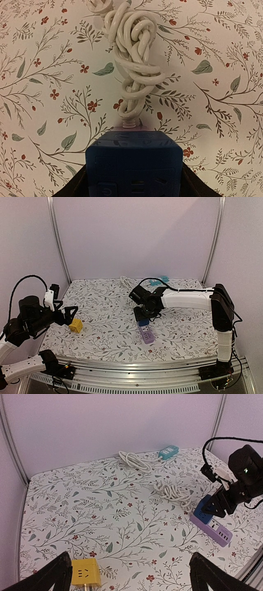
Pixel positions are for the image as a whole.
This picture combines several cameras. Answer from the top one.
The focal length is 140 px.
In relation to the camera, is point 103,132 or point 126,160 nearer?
point 126,160

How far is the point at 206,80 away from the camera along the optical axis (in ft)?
0.558

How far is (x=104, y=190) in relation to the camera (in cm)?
7.2

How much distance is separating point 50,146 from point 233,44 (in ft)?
1.038

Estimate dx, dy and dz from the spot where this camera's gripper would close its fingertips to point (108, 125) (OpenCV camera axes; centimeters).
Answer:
(-3.0, -2.0, 7.3)

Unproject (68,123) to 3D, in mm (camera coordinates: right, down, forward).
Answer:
(-82, 33, 167)

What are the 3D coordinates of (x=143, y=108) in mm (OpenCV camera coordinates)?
(13, 12, 168)

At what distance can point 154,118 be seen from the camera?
0.167 m

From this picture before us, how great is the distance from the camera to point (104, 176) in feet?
0.237

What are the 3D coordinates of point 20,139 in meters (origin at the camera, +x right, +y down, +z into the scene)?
(-0.175, 0.066, 0.165)

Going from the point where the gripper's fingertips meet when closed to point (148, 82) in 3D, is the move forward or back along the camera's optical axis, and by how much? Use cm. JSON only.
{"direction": "forward", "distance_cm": 4.0}

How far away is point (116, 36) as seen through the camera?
0.143 meters

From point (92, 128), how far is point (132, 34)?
4.68 inches

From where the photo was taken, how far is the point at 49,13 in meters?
0.184

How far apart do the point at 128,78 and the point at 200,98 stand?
0.096 m

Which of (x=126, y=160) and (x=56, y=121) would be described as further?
(x=56, y=121)

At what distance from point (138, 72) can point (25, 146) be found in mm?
200

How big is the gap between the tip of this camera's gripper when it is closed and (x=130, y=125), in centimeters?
7.5

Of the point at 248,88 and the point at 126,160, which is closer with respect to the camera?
the point at 126,160

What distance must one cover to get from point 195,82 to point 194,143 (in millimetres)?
81

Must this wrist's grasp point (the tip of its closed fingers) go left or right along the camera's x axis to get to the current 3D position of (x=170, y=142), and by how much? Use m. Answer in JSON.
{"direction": "right", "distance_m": 0.022}

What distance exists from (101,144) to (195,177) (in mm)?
60

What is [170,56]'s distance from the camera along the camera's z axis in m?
0.173

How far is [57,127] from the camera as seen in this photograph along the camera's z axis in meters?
0.167

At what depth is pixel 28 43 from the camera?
0.587 feet
